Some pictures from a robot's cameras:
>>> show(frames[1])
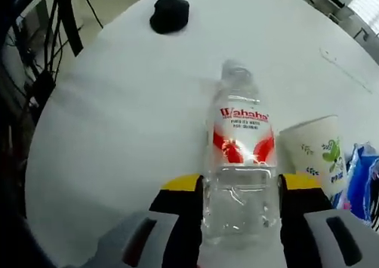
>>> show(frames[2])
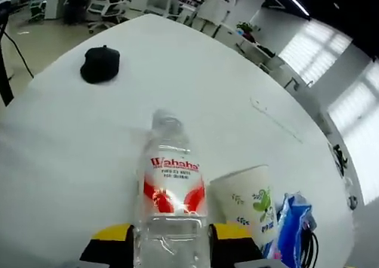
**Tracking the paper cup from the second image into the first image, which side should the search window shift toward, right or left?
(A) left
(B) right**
B

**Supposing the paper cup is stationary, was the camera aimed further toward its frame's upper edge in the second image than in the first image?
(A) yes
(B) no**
A

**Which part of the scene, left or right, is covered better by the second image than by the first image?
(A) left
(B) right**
B

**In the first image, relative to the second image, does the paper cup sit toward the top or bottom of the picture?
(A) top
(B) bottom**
A

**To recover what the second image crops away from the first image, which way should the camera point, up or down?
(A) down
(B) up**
A

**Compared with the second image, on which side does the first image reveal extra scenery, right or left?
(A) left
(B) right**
A

